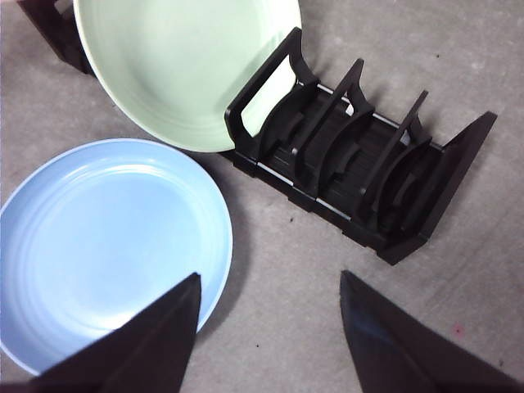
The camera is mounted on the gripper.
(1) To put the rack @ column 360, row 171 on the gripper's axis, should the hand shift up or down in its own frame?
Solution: down
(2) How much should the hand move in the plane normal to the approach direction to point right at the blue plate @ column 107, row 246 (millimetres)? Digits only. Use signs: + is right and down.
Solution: (-138, 83)
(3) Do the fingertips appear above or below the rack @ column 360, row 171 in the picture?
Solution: below
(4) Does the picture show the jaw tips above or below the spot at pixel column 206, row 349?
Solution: above
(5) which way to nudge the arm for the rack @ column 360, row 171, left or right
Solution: right
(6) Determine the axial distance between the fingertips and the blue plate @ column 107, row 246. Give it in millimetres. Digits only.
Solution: 176
